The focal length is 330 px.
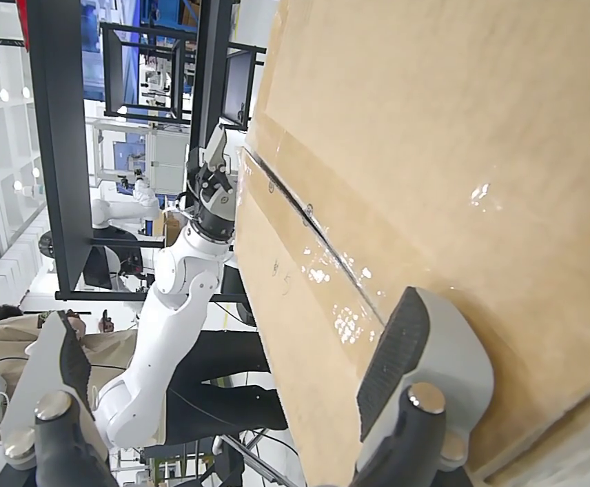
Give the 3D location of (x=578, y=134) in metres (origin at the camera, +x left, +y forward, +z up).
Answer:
(-0.066, 0.086, 0.025)

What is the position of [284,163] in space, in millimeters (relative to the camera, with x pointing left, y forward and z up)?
(9, 223, 49)

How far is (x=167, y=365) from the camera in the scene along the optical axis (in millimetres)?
538

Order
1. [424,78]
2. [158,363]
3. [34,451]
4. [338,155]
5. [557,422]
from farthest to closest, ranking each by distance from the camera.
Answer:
1. [158,363]
2. [338,155]
3. [424,78]
4. [557,422]
5. [34,451]

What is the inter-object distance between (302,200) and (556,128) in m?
0.126

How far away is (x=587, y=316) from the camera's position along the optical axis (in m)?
0.080

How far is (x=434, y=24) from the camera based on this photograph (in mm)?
124

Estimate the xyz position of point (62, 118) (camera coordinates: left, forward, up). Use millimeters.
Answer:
(507, 676, 272)

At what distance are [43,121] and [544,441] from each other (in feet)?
2.687

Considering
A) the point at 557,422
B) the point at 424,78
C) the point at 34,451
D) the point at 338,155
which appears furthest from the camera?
the point at 338,155

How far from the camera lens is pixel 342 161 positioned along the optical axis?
17.0 cm

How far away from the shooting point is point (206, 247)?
1.601 ft

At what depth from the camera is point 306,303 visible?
7.46 inches

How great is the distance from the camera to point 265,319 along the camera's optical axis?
0.272 metres

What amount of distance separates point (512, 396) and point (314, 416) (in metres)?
0.103

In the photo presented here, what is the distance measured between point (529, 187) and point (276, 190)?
0.518ft

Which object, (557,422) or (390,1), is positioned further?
(390,1)

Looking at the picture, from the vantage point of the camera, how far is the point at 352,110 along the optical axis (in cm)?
16.5

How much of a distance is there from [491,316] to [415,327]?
26mm

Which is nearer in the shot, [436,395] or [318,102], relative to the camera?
[436,395]

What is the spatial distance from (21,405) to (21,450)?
0.044ft

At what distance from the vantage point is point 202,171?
43.7 cm

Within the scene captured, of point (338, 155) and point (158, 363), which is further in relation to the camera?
point (158, 363)
